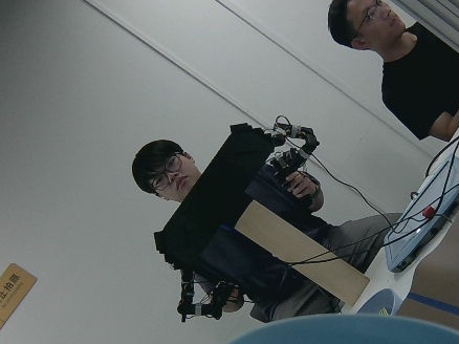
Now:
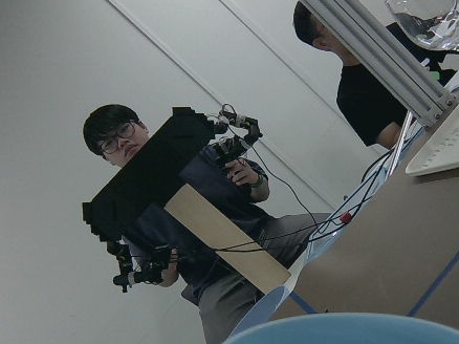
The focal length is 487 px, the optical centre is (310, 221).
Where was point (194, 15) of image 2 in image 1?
[219, 37]
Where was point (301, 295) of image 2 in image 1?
[428, 295]
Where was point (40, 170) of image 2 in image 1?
[91, 210]
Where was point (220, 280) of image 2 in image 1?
[292, 295]
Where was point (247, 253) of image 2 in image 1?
[324, 263]
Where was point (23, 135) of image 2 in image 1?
[71, 178]
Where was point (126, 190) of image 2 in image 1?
[195, 214]
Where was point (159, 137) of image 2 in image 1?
[221, 157]
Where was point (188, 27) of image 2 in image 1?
[215, 50]
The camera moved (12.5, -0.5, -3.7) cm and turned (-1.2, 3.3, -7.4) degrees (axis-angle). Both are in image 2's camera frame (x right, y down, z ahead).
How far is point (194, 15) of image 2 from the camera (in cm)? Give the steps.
In image 1: (219, 37)
Lens distortion: small
Corrected for the turn = (219, 37) rotated by (1.2, -3.3, 7.4) degrees = (215, 11)
Disparity in x = 215 − 194 = 21 px
Pixels from centre = 215 − 310 = -95 px
Depth = (focal length × move right − pixels from centre × move ahead) / disparity = (487 × 12.5 − (-95) × (-3.7)) / 21 = (6087.5 − 351.5) / 21 = 5736 / 21 = 273.1 cm
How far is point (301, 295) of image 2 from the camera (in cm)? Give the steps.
In image 1: (428, 295)
Lens distortion: small
Corrected for the turn = (428, 295) rotated by (1.2, -3.3, 7.4) degrees = (389, 296)
Disparity in x = 389 − 301 = 88 px
Pixels from centre = 389 − 310 = 79 px
Depth = (focal length × move right − pixels from centre × move ahead) / disparity = (487 × 12.5 − 79 × (-3.7)) / 88 = (6087.5 − (-292.3)) / 88 = 6379.8 / 88 = 72.5 cm
